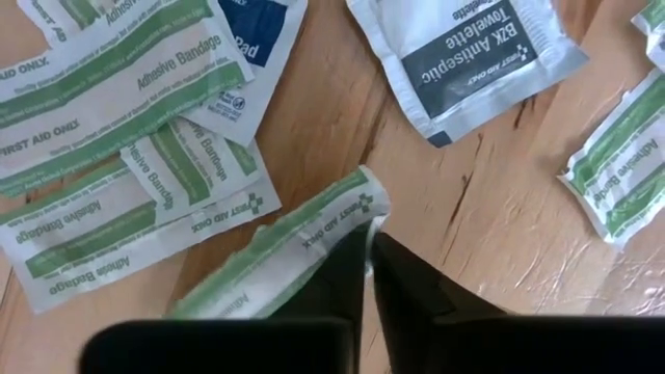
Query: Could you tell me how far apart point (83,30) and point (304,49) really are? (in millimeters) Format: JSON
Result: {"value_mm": 53}
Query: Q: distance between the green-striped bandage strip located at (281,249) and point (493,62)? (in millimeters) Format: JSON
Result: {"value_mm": 73}
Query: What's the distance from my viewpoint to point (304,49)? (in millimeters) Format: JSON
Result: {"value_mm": 83}
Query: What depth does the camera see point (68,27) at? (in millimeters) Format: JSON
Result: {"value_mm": 81}
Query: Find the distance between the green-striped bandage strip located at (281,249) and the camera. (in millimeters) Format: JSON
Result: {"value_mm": 93}
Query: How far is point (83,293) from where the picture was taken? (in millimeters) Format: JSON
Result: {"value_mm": 97}
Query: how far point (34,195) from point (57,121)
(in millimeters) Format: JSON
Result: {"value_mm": 21}
